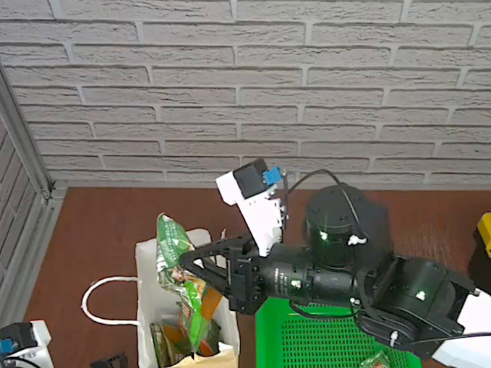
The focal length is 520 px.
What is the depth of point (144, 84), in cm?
105.6
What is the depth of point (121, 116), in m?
1.12
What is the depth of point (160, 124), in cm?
113.4
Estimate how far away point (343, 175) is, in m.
1.25
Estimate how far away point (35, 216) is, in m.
1.23
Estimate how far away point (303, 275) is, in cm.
52.2
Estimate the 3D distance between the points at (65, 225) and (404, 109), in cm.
77.7
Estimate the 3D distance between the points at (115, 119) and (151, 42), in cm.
21.2
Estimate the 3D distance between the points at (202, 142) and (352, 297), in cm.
76.4
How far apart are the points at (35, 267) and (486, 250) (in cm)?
89.9
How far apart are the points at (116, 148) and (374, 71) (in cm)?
58.6
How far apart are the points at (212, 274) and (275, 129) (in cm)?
63.6
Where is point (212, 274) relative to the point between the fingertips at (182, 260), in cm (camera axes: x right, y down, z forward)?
3.4, 1.5, -0.4
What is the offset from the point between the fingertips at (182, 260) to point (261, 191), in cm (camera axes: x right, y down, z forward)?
8.8, -7.1, -7.2
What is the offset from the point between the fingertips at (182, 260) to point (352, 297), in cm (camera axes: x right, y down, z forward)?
17.5, 3.1, -8.5
